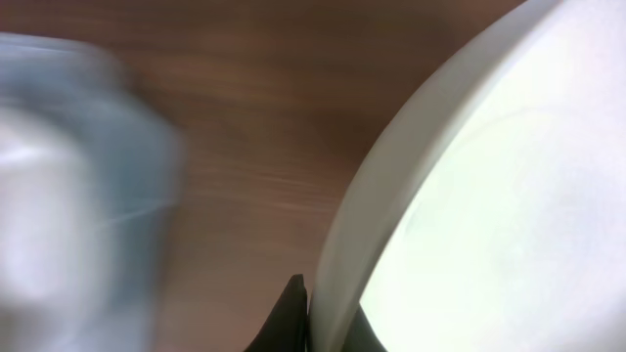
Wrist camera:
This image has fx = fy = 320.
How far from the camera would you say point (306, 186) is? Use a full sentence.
In this image, the depth of point (306, 186) is roughly 30.3 cm.

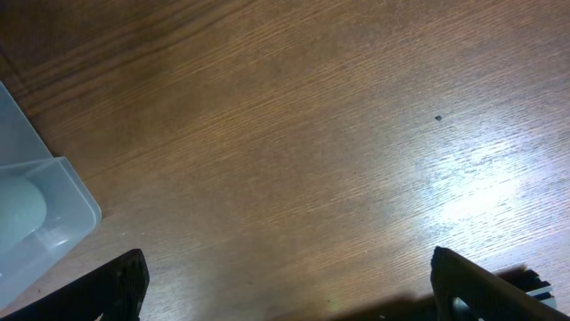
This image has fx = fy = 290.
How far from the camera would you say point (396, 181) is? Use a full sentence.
In this image, the depth of point (396, 181) is roughly 25.9 cm.

